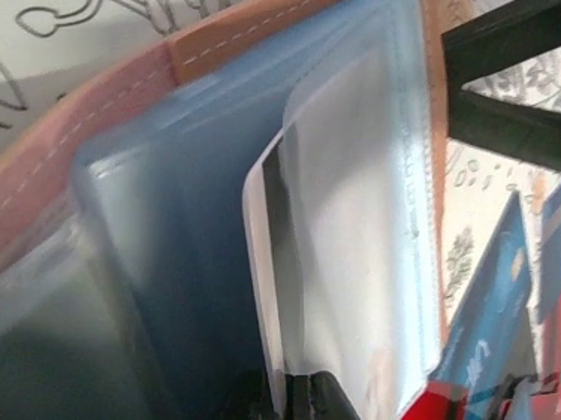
Estimate the true distance between the spot at pixel column 403, row 260 and the spot at pixel column 72, row 362. Measure in cm. Answer in a sentence. -> Going straight from the spot at pixel column 403, row 260 to the spot at pixel column 72, row 362 covers 7.8 centimeters.
Estimate the true distance between the spot at pixel column 222, row 97 and the spot at pixel column 358, row 299. Measure in cm. Answer in a sentence. -> Going straight from the spot at pixel column 222, row 97 to the spot at pixel column 358, row 299 covers 5.3 centimeters.
Estimate the true distance between the spot at pixel column 524, row 299 and the spot at pixel column 184, row 404. Measure in cm. Answer in a sentence. -> Going straight from the spot at pixel column 524, row 299 to the spot at pixel column 184, row 404 covers 18.3 centimeters.
Can you tell if the spot at pixel column 184, row 404 is closer to the camera than the spot at pixel column 358, row 299? -> yep
Report the depth value at the spot at pixel column 72, row 362. Measure in cm. Answer in a sentence. -> From the viewpoint of this photo, the spot at pixel column 72, row 362 is 7.5 centimeters away.
What depth does the camera see the spot at pixel column 403, row 260 at, in cm? Answer in a sentence. -> The spot at pixel column 403, row 260 lies at roughly 13.5 centimeters from the camera.
what is distance of the spot at pixel column 222, row 97 to the camera
Measure in cm. Answer in a sentence. -> From where the picture was taken, the spot at pixel column 222, row 97 is about 8.6 centimeters away.
